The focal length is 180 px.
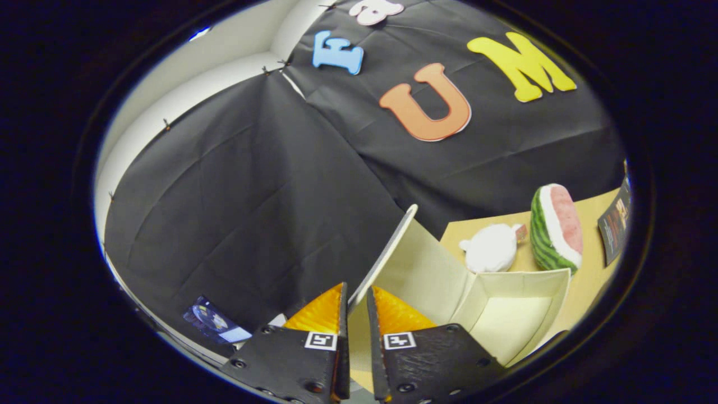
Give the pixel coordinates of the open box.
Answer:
(505,303)

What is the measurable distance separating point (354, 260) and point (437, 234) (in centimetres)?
47.0

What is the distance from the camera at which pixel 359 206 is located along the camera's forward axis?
2.820 ft

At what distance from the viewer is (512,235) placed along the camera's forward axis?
32.9 cm

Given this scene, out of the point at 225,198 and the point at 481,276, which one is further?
the point at 225,198

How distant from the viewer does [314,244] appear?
80.6 cm

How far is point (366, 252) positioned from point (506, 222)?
654mm

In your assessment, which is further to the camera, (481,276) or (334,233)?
(334,233)

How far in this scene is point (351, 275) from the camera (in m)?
0.848

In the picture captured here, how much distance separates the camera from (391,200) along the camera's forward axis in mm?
904

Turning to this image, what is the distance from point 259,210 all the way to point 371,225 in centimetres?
53.2

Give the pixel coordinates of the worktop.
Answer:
(589,269)

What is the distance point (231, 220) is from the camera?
645mm

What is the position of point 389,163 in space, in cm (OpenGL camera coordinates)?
(11.8, 22.4, -81.8)

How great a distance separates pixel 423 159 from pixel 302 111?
658 millimetres

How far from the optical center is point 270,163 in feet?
2.403

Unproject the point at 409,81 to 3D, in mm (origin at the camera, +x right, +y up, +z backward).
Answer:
(174, 544, -514)

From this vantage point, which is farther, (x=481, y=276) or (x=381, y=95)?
(x=381, y=95)

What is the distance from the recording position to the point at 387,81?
0.565 m
